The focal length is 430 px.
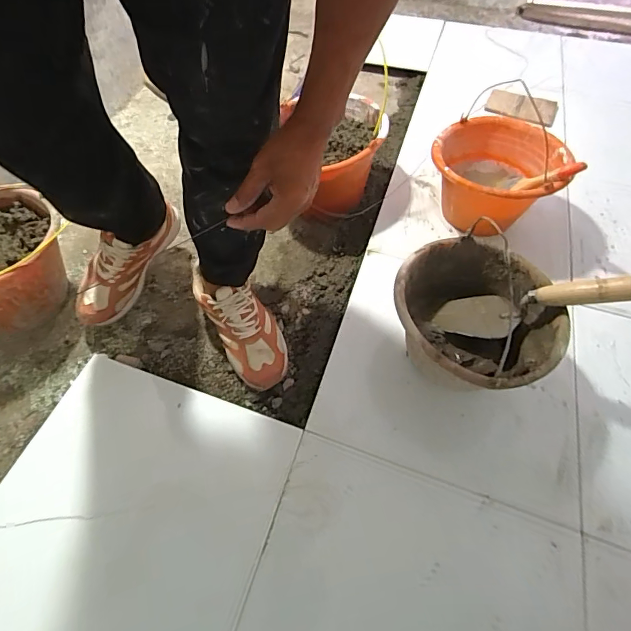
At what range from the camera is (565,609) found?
0.612 meters

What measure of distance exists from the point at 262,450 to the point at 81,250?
0.632 metres

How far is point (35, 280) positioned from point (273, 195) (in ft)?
1.819

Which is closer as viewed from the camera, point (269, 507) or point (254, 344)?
point (269, 507)

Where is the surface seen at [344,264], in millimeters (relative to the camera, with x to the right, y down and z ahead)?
(59, -117, 922)

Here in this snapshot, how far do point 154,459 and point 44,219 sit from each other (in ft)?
1.603

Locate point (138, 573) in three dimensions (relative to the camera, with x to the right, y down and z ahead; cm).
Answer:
(-24.5, 34.8, 61.0)

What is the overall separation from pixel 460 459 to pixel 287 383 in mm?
297

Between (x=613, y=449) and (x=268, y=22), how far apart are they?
0.777 metres

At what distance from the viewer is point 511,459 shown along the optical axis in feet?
2.296

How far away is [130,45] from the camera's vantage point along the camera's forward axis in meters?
1.170

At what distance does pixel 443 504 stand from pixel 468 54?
1499 mm

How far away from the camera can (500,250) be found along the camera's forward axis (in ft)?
2.392

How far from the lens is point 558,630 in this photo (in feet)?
1.969

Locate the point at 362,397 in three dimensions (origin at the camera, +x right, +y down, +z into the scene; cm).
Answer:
(8.3, 14.4, 81.4)

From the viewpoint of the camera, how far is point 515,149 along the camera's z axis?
916 mm

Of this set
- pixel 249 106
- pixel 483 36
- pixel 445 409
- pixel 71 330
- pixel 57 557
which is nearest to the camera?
pixel 249 106

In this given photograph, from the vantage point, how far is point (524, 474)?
0.691 metres

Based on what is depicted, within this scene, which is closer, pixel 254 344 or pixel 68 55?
pixel 68 55

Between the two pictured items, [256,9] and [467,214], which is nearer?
[256,9]

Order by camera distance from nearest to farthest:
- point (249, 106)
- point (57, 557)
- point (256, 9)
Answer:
point (256, 9), point (249, 106), point (57, 557)

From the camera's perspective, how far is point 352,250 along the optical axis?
37.70 inches

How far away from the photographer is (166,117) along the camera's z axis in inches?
47.27
